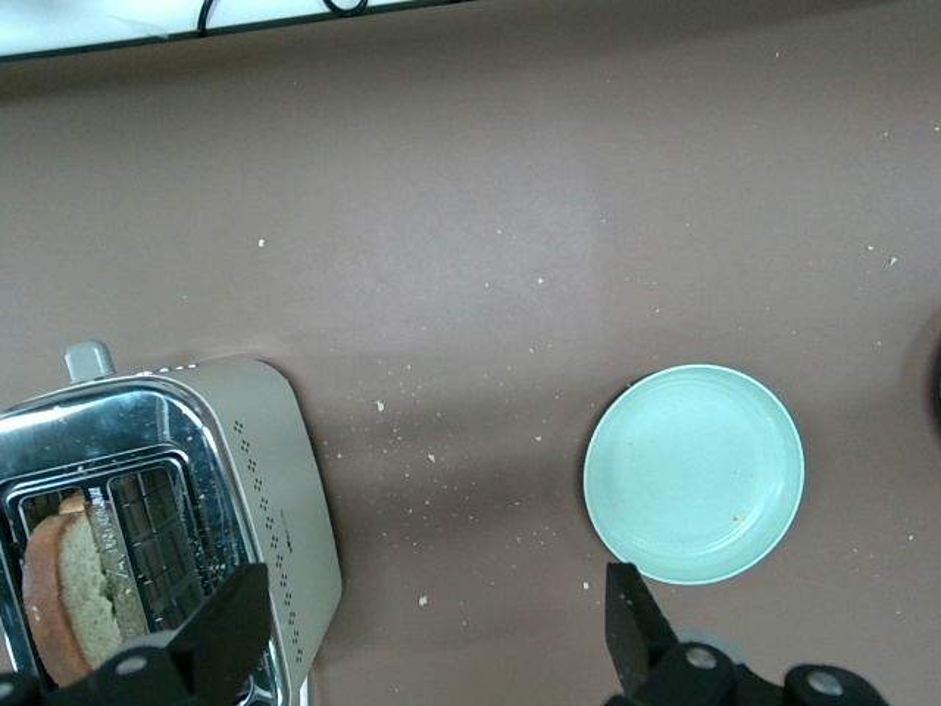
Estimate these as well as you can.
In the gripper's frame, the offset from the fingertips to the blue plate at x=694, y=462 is 8.3 inches to the right, 2.5 inches down and 13.9 inches forward.
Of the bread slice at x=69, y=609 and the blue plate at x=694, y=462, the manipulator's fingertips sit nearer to the bread slice.
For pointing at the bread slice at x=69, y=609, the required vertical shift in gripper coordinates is down.
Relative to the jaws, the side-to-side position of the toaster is 6.1 inches to the left.
